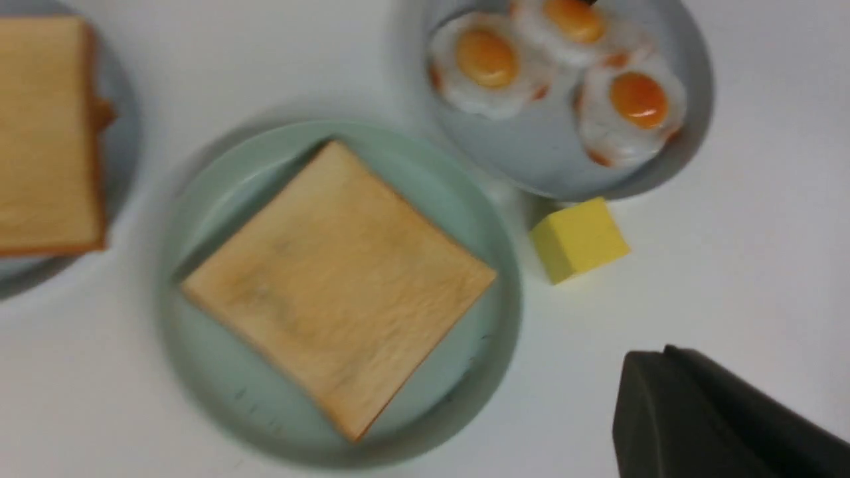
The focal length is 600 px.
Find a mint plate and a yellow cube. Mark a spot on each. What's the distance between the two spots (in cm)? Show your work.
Mint plate: pixel (219, 192), depth ≈ 32.5 cm
Yellow cube: pixel (578, 239), depth ≈ 31.9 cm
Gap across the image ≈ 19.4 cm
Depth gap = 32.5 - 31.9 = 0.6 cm
Distance = √(gap across the image² + depth gap²) = √(19.4² + 0.6²) = 19.4 cm
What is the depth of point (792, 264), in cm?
37.5
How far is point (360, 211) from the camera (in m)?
0.317
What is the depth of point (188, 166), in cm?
33.7
